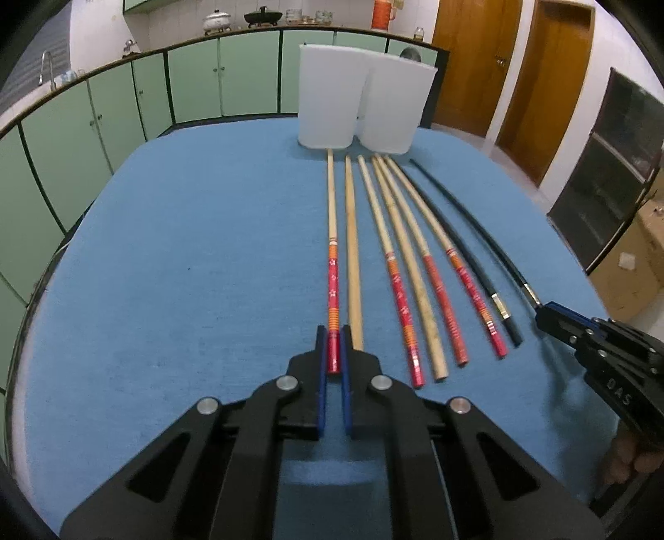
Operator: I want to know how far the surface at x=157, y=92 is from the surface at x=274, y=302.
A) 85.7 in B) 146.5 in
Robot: A
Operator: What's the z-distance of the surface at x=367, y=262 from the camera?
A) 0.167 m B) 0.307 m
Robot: A
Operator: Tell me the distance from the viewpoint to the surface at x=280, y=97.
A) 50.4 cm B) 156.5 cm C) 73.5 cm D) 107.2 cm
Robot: B
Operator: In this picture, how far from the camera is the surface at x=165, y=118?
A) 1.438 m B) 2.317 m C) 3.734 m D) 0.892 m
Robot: A
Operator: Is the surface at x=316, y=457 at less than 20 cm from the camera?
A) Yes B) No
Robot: A
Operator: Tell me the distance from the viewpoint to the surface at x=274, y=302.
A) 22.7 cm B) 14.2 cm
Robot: B
